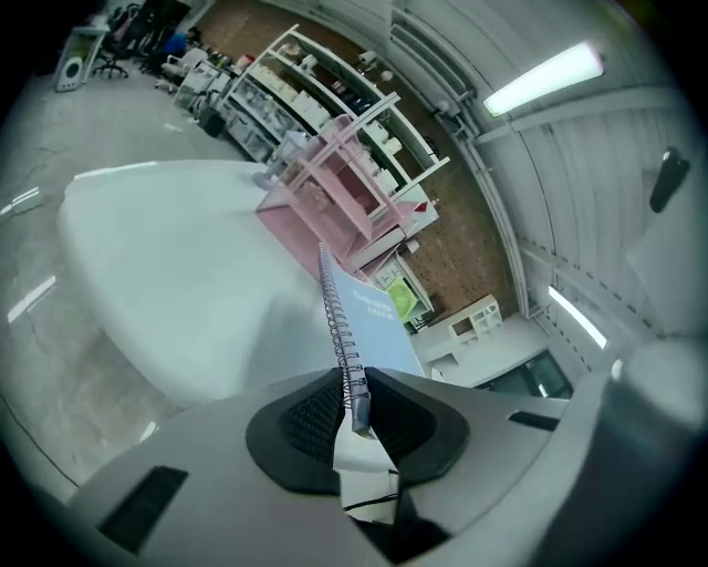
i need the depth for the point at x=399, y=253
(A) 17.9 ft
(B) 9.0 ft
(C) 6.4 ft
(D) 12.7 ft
B
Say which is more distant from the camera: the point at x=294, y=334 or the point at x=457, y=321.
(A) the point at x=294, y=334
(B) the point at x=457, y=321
B
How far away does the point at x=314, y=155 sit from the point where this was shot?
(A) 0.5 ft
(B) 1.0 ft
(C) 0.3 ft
B
